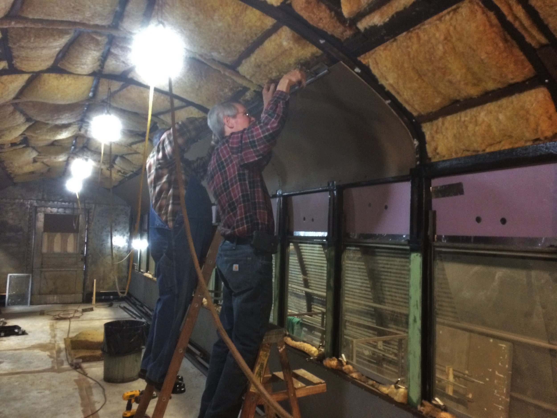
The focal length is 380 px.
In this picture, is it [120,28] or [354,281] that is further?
[354,281]

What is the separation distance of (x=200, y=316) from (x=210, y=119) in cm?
292

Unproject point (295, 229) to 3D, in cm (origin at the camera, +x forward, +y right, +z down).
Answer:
(307, 14, 17)

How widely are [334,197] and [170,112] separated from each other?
1.77 m

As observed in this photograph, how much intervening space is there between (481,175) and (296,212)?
60.6 inches

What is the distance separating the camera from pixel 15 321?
6223 millimetres

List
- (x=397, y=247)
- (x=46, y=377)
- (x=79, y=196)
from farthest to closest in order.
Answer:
(x=79, y=196) > (x=46, y=377) > (x=397, y=247)

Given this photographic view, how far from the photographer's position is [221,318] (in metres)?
2.10

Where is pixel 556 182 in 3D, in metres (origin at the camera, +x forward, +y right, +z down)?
(1.48, 1.10, -0.10)

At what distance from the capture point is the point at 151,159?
2.30 meters

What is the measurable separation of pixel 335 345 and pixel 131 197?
6718 millimetres

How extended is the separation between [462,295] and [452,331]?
0.66 ft

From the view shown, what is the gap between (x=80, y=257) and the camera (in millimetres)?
8430

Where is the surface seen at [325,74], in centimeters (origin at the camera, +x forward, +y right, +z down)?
(201, 25, -72)

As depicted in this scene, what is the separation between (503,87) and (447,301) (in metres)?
1.08

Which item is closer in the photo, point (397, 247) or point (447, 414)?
point (447, 414)

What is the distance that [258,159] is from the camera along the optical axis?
6.18 feet

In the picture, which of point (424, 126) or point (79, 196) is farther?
point (79, 196)

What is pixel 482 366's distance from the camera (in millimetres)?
1948

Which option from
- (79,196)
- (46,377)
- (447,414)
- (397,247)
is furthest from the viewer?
(79,196)

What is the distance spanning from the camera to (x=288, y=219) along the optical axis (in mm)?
3156

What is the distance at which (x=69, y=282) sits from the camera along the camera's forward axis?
27.3 ft

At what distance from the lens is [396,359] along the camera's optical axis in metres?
2.39
